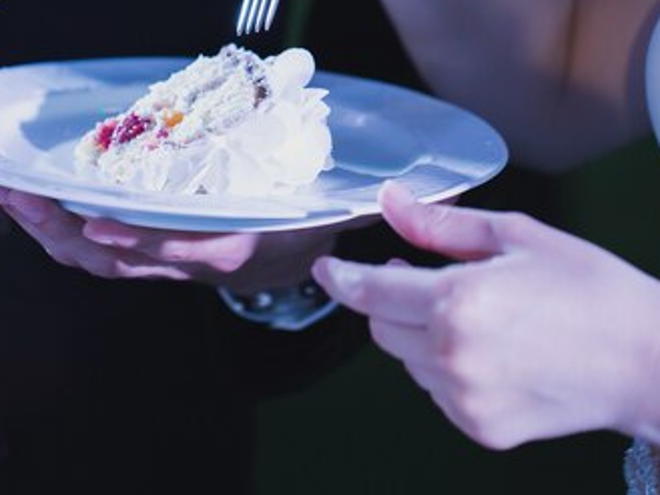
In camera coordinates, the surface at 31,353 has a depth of 990 mm.
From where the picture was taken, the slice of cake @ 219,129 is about 838 mm away.
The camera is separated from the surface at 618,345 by 667 mm.
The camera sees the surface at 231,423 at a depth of 1030 mm.
